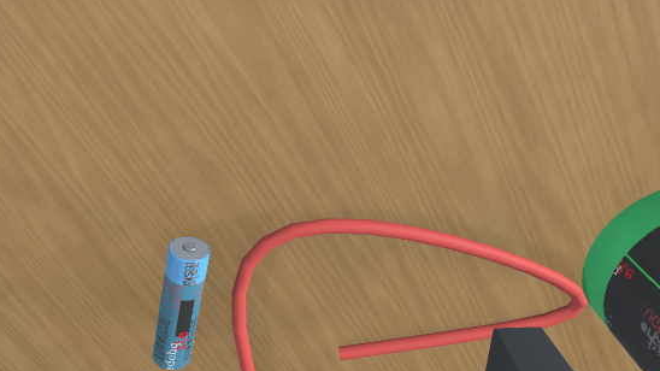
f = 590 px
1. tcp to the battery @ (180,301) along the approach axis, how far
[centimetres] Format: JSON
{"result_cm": 8.6}
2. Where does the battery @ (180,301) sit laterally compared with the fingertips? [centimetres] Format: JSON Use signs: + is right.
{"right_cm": -1.8}
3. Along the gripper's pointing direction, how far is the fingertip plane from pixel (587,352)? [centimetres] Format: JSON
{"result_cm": 10.4}
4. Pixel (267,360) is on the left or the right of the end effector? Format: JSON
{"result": "right"}
